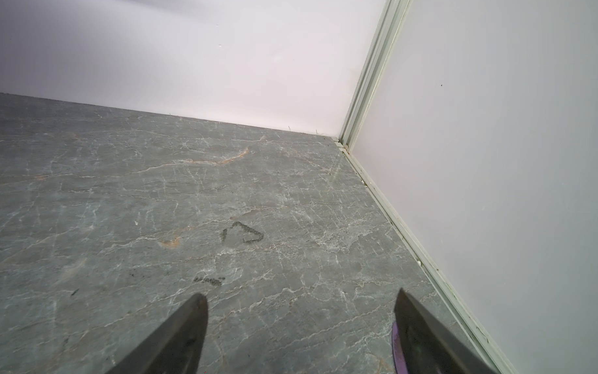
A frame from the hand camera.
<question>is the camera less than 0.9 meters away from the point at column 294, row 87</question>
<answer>Yes.</answer>
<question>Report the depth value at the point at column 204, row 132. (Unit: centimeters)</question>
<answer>43.2</answer>
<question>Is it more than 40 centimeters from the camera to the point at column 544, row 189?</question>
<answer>No.</answer>
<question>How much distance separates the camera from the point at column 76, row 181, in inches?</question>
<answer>10.6</answer>
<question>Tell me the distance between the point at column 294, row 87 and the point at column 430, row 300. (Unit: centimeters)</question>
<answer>43.5</answer>
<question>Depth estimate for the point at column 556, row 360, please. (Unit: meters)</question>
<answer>0.223</answer>
